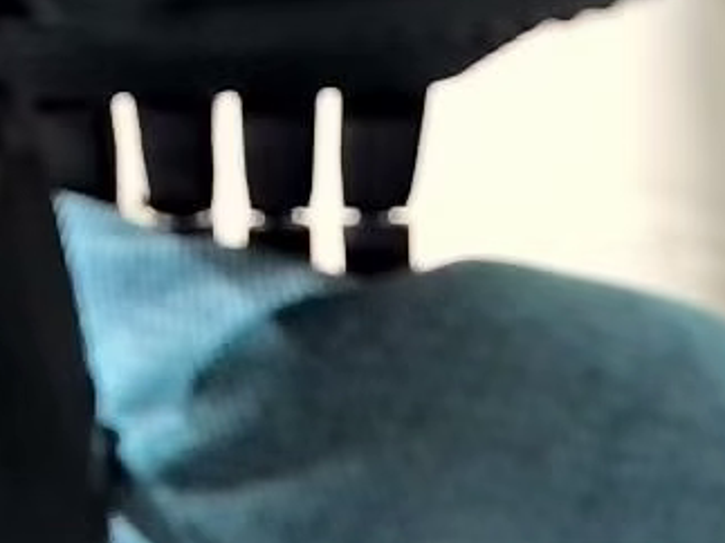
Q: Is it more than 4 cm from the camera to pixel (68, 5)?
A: Yes.
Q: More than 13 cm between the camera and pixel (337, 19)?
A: No.
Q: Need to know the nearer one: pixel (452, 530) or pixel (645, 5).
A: Pixel (452, 530).
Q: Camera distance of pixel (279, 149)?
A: 11.8 cm.
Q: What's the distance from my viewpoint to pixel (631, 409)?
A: 11.5 cm.
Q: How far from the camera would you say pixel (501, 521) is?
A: 10.8 cm.
